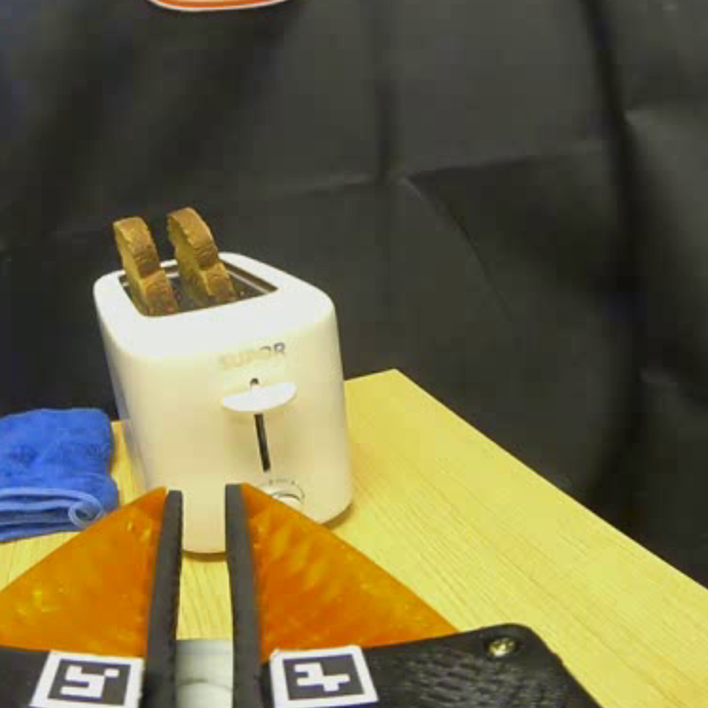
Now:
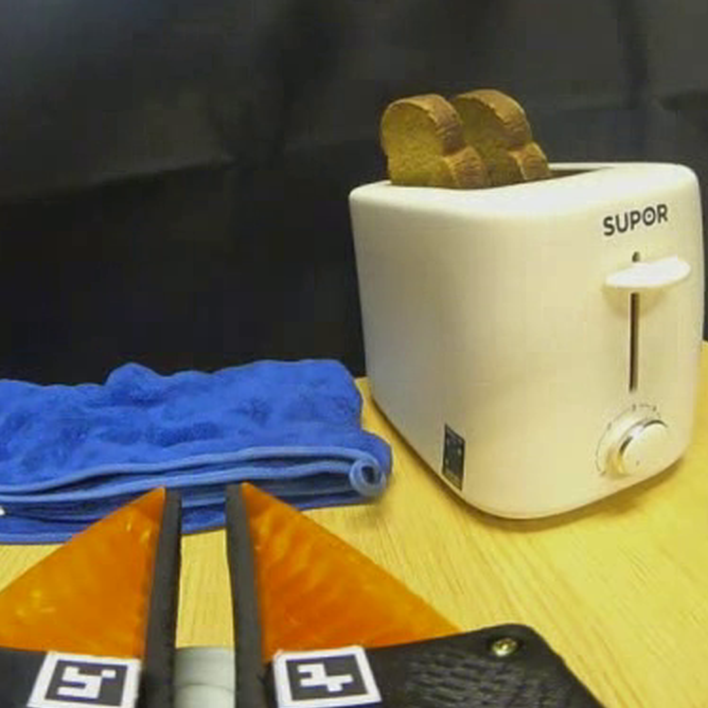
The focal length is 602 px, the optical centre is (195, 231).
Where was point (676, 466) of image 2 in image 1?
[345, 515]
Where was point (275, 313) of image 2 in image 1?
[49, 368]
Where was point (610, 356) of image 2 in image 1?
[244, 448]
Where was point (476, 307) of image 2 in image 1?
[137, 406]
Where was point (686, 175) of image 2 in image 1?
[324, 306]
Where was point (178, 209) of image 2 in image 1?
out of view
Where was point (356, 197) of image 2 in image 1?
[97, 289]
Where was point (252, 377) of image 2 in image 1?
[28, 424]
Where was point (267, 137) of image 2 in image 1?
[31, 227]
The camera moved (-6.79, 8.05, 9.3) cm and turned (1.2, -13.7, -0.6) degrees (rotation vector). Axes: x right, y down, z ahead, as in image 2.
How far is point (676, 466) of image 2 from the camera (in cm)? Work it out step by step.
Same point in image 1: (345, 515)
Lens distortion: too large to triangulate
Depth ≈ 20.8 cm
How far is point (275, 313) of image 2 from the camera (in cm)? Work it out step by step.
Same point in image 1: (49, 368)
Lens distortion: too large to triangulate
Depth ≈ 43.0 cm
